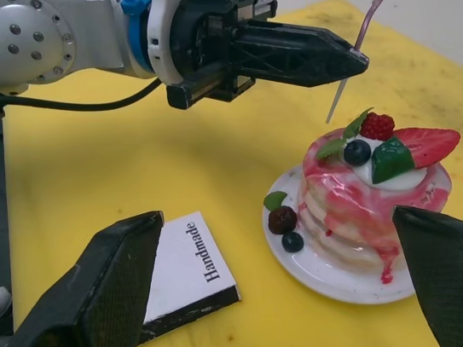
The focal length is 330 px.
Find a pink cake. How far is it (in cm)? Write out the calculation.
Pixel: (348, 200)
Endpoints: (354, 271), (390, 118)
Size in the image = √((390 − 354)² + (271 − 118)²) = 157 px
Physical size ≈ 9.0 cm
Distance = focal length × physical size ÷ size in the image = 330 × 9.0 ÷ 157 = 18.9 cm
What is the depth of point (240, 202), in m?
0.258
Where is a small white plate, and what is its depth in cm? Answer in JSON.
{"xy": [344, 286], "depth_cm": 19.9}
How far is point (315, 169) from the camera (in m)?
0.186
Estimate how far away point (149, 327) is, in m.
0.186
